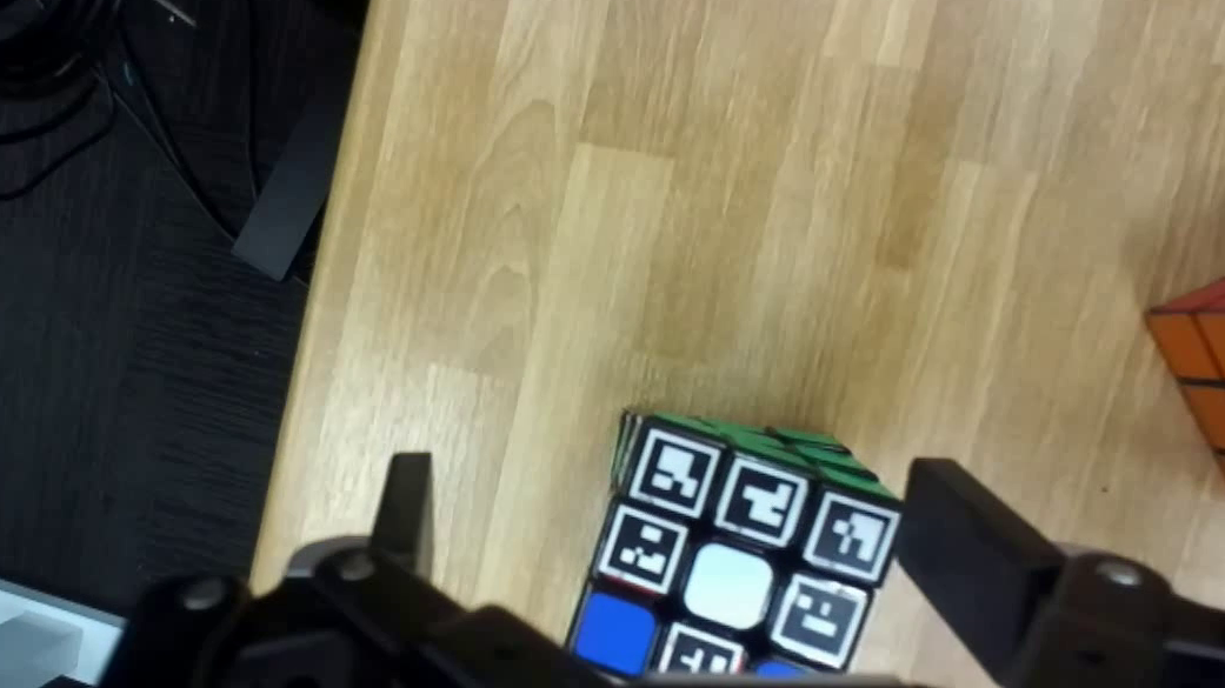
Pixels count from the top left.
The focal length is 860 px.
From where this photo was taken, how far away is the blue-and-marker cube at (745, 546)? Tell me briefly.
It's about 6 inches away.
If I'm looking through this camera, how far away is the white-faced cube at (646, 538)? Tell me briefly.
That's 6 inches.
